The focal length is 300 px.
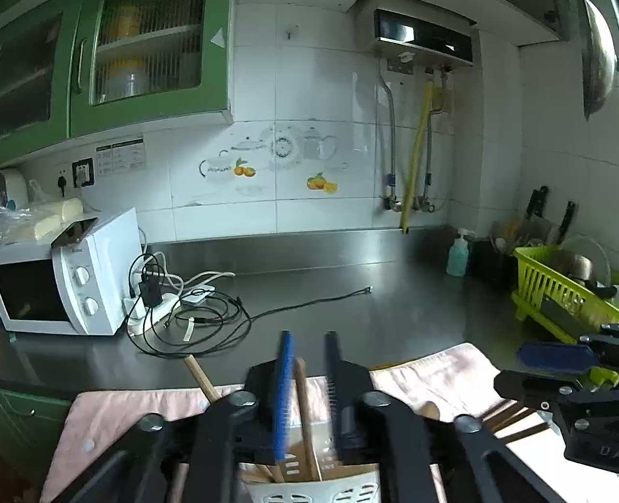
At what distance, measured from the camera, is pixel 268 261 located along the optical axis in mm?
961

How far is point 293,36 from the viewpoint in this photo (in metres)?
0.755

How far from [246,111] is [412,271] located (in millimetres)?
742

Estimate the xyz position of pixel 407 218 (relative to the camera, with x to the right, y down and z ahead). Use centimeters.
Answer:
(34.6, -12.1, 101.8)

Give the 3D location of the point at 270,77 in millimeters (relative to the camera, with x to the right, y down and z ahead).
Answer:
(-116, -527, 793)

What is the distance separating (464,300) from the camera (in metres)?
0.778

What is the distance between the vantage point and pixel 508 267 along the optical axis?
2.623ft

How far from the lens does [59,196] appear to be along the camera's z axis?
72.3 centimetres

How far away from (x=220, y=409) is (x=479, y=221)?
105.9cm

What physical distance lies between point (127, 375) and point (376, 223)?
0.873 meters

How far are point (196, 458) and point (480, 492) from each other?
0.064 metres

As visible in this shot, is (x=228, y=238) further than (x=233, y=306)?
Yes

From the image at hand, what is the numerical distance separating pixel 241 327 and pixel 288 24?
0.894 m

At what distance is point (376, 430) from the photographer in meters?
0.070

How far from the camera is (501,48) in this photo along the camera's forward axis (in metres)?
0.715

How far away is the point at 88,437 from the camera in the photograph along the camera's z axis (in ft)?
0.981

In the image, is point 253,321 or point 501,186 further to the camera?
point 501,186

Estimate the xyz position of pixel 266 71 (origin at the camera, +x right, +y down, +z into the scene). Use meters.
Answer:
(-0.129, -0.546, 0.783)

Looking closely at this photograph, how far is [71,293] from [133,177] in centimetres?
43.4

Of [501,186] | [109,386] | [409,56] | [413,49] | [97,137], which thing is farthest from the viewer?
[501,186]

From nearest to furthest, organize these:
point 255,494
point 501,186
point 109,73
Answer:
point 255,494 → point 109,73 → point 501,186

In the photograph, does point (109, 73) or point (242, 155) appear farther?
point (242, 155)

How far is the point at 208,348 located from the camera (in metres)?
0.582
